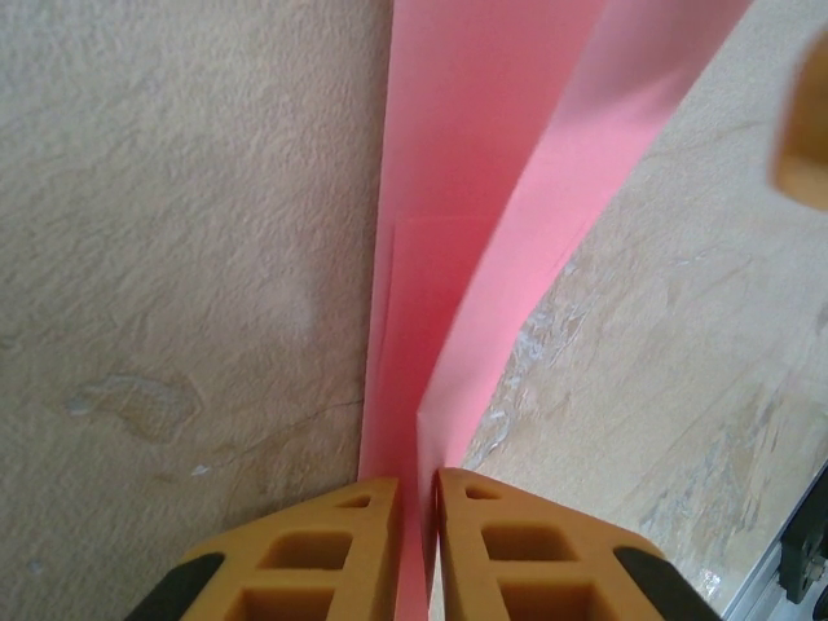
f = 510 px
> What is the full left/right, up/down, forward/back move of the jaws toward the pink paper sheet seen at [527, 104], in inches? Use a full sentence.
Measured from the fingertips in the gripper frame, the pink paper sheet seen at [527, 104] lies 0.7in right, 2.6in up and 0.9in forward.
